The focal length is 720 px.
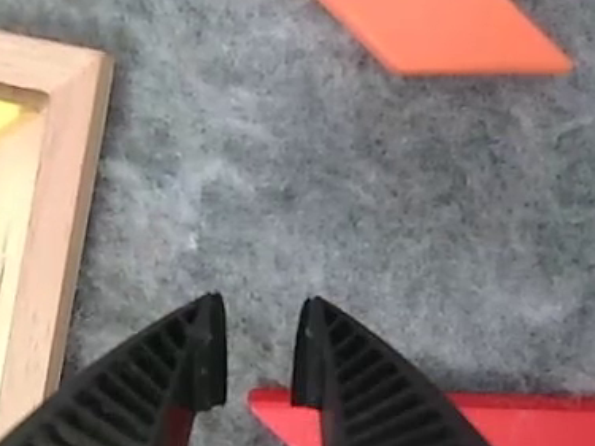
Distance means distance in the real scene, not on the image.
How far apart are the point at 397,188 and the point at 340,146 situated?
0.049ft

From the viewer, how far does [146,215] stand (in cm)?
15.6

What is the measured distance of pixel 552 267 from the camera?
156mm

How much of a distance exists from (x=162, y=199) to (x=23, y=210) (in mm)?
31

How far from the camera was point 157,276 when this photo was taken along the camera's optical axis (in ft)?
0.516

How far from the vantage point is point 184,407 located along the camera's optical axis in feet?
0.346

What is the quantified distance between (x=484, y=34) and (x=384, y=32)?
19 millimetres

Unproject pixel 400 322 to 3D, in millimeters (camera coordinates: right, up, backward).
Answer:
(22, -22, -159)

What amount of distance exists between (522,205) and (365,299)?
0.038 metres

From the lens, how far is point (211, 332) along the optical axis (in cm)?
11.2

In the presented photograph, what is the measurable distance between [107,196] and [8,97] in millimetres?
29

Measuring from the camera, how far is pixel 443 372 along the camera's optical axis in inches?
6.32

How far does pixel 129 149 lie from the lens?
0.155m

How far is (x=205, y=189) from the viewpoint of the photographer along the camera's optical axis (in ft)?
0.508

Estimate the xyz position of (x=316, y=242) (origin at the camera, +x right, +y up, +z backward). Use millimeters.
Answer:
(4, -4, -156)

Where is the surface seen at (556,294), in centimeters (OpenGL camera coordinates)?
(5.4, -1.5, -15.6)

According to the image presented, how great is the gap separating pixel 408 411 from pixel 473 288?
0.063 metres

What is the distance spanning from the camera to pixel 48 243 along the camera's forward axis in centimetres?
15.0
